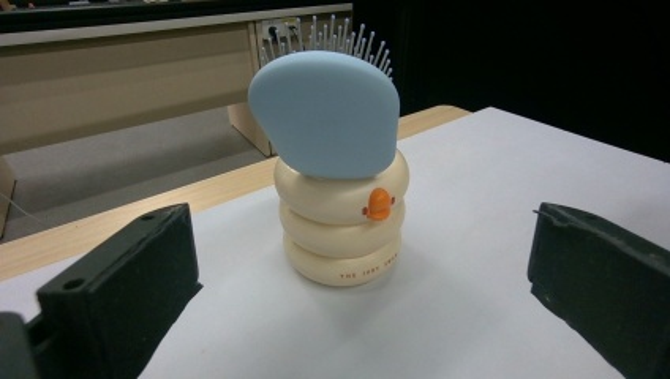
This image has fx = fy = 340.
Which of these is closer to the viewer: the holder @ column 342, row 229 or the point at column 593, row 183? -> the holder @ column 342, row 229
distance from camera to the point at column 125, row 27? -> 49.5 in
At what distance from the camera does the point at column 229, row 111 appear? -> 86.8 in
Tell me the distance from the camera to the point at column 120, row 163. -> 74.3 in
How far from the holder @ column 342, row 229 is the point at column 125, row 27? -> 56.1 in
Depth estimate for the point at column 225, row 49, please. -> 60.0 in
